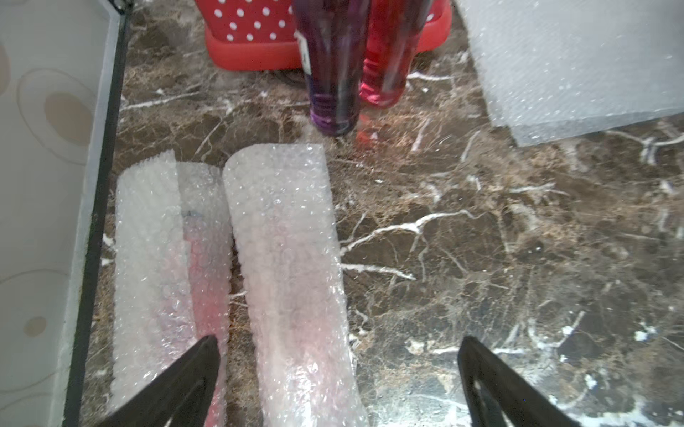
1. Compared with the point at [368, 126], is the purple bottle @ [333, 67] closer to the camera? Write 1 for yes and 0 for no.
1
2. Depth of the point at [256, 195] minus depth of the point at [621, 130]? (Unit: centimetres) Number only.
-9.3
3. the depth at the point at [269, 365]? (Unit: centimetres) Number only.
15.2
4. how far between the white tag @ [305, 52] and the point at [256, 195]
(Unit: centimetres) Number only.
10.4
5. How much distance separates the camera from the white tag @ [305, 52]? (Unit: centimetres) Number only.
17.4
